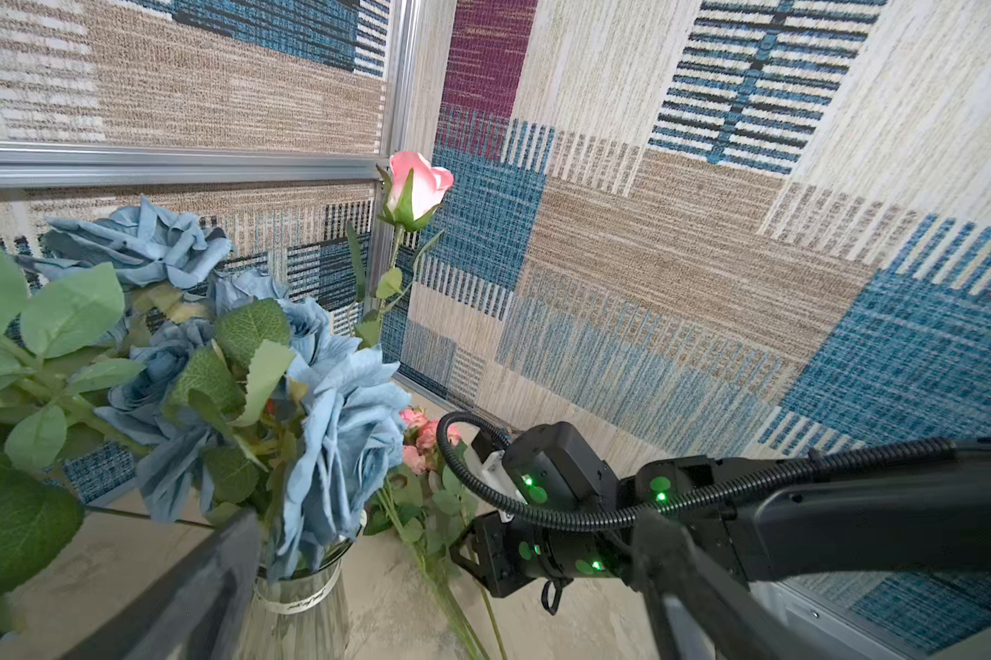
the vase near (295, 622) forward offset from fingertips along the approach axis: 9cm
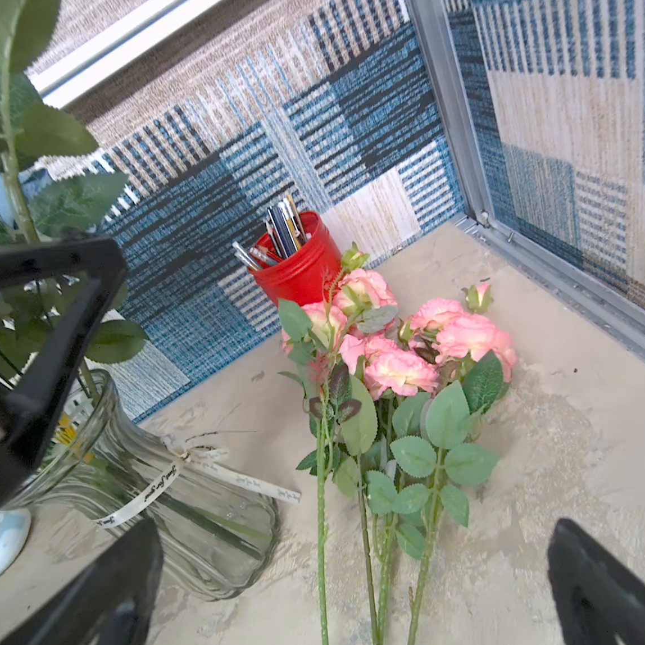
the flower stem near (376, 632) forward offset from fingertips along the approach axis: 9cm
